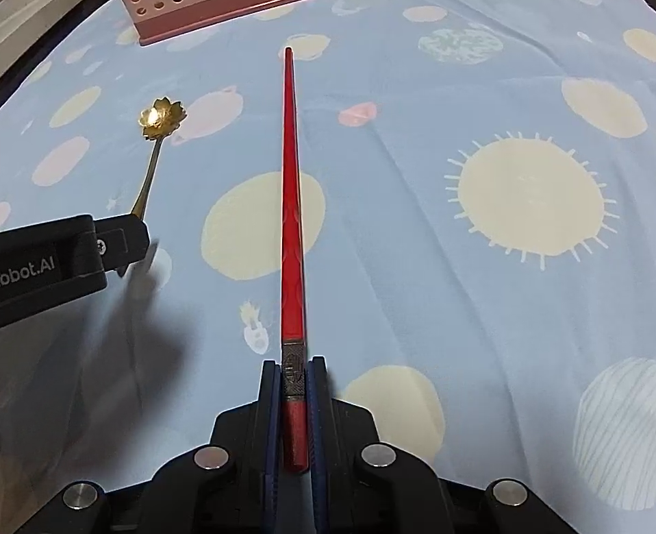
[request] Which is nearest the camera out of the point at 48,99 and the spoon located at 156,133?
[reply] spoon located at 156,133
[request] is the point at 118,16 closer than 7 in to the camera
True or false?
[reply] False.
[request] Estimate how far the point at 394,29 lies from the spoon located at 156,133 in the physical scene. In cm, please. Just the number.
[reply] 16.3
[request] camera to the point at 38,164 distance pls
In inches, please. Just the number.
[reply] 9.6
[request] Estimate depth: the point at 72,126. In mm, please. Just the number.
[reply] 262
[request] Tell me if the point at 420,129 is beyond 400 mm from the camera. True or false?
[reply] False.
